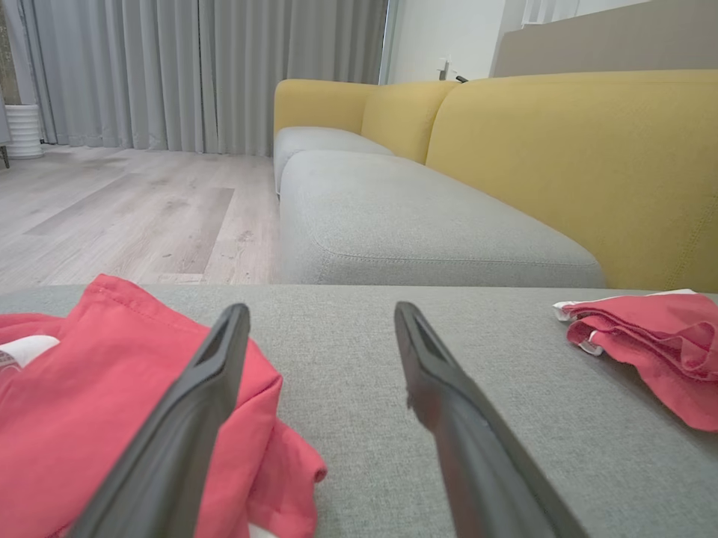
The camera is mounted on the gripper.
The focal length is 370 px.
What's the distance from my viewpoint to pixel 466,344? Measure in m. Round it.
0.30 m

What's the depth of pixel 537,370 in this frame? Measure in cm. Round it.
28 cm

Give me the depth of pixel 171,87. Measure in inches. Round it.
117 in

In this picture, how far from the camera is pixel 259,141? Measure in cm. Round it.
331 cm

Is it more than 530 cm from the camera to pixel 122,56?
no

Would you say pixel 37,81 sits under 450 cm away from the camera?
yes

